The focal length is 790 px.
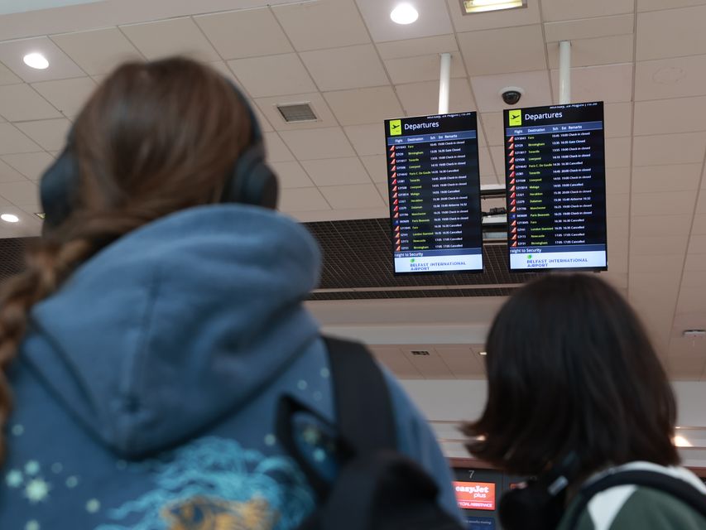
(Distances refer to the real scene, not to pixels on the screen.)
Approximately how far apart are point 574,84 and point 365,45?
49.5 inches

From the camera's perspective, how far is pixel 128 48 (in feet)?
14.3

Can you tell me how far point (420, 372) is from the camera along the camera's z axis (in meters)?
12.1

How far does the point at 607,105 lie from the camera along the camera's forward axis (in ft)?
15.6

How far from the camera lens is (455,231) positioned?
403 cm

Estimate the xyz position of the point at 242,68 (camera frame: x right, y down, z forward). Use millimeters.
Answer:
(-629, -1123, 4512)

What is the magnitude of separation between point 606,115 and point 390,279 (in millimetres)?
4152

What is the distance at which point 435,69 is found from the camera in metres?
4.44

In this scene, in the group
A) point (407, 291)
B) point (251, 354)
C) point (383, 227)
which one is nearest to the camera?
point (251, 354)

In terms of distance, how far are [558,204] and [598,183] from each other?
0.70ft

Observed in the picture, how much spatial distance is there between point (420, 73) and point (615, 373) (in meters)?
3.49

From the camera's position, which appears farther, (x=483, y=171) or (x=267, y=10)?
(x=483, y=171)

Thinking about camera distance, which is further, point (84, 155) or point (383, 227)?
point (383, 227)

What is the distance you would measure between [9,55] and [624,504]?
4349 mm

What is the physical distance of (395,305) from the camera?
9765mm

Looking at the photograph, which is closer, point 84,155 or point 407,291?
point 84,155

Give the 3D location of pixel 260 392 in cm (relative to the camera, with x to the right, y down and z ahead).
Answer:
(-8, 11, 68)

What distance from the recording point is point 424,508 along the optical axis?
24.4 inches

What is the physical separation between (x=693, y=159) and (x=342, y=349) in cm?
518

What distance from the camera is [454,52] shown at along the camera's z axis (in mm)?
4296

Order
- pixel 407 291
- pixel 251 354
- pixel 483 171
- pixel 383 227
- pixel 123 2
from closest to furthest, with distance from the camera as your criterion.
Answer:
1. pixel 251 354
2. pixel 123 2
3. pixel 483 171
4. pixel 383 227
5. pixel 407 291

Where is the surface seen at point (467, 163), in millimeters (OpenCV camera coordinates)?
(582, -516, 4039)

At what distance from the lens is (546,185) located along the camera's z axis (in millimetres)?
3920
